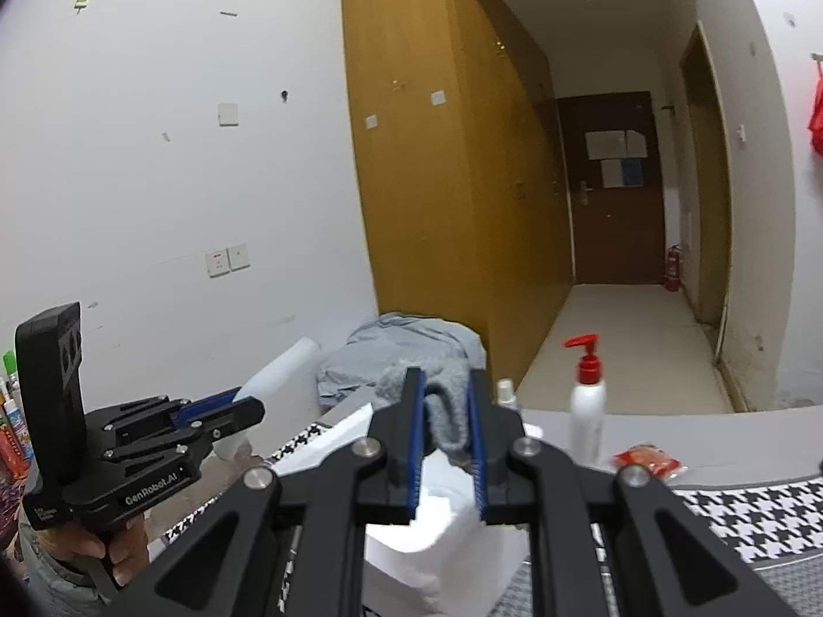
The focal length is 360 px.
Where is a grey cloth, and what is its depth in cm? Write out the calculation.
Location: (390, 338)
Opposite edges: (319, 370), (472, 330)
Apparent size = sqrt((472 - 319)**2 + (370 - 330)**2) = 158 px
Actual size ~ 66.2 cm
Distance from the camera = focal length * actual size / apparent size = 360 * 66.2 / 158 = 150.8 cm
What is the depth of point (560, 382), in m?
1.958
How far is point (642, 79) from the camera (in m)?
2.771
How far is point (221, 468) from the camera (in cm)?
95.4
